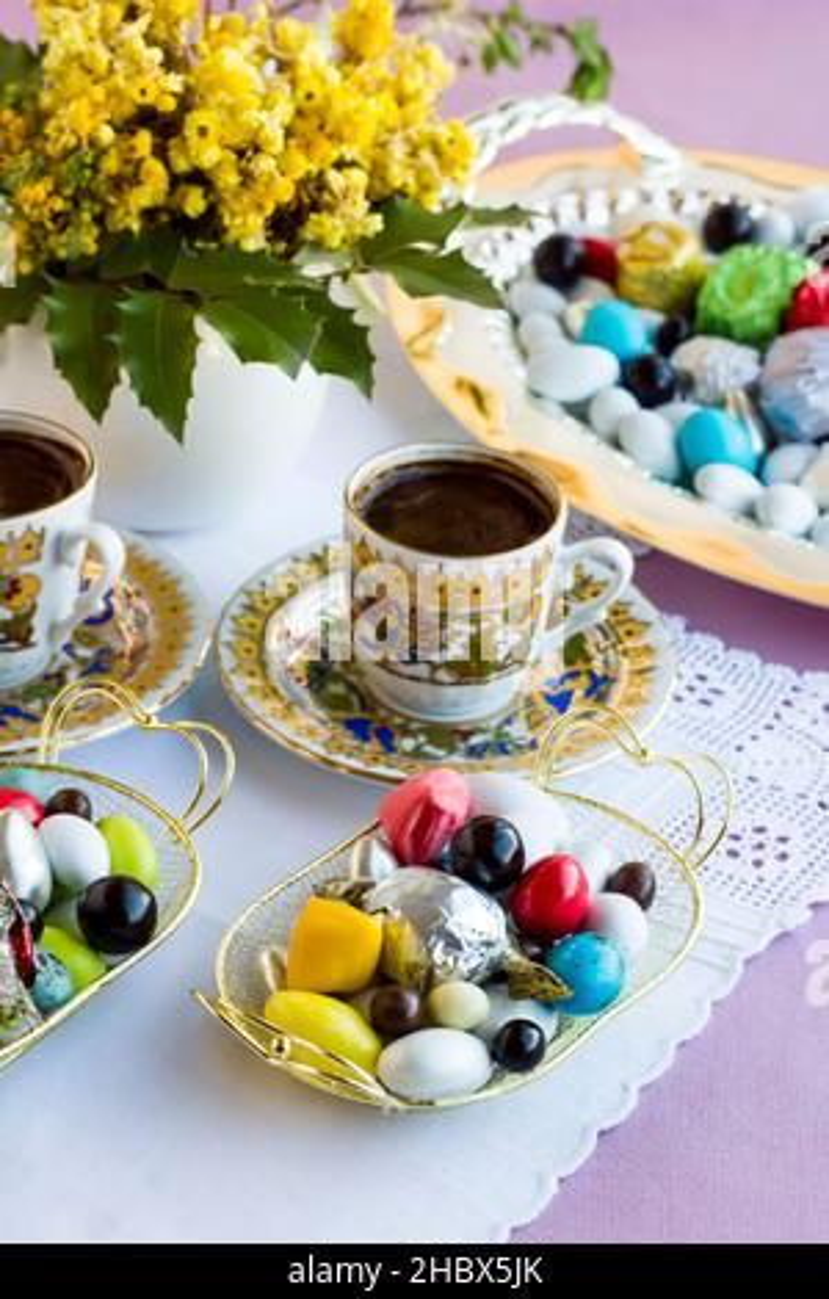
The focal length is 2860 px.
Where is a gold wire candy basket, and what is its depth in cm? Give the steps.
Location: (589, 816)
Opposite edges: (225, 1026), (728, 811)
Apparent size = sqrt((728 - 225)**2 + (1026 - 811)**2) = 547 px
Real size ~ 12.7 cm
Depth = focal length * real size / apparent size = 2860 * 12.7 / 547 = 66.4 cm
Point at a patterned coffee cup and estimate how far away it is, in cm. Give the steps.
Location: (462, 601)
Opposite edges: (352, 637), (623, 545)
Apparent size = sqrt((623 - 352)**2 + (637 - 545)**2) = 286 px
Real size ~ 7.4 cm
Depth = focal length * real size / apparent size = 2860 * 7.4 / 286 = 74.0 cm
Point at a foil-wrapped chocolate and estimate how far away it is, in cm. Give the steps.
Location: (449, 935)
Opposite edges: (366, 894), (567, 993)
Apparent size = sqrt((567 - 366)**2 + (993 - 894)**2) = 224 px
Real size ~ 5.0 cm
Depth = focal length * real size / apparent size = 2860 * 5.0 / 224 = 63.8 cm
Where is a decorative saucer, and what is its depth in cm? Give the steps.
Location: (404, 742)
Opposite edges: (222, 670), (670, 692)
Apparent size = sqrt((670 - 222)**2 + (692 - 670)**2) = 449 px
Real size ~ 11.9 cm
Depth = focal length * real size / apparent size = 2860 * 11.9 / 449 = 75.8 cm
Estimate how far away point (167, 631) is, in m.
0.768
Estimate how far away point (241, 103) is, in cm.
73.6
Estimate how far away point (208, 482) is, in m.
0.816
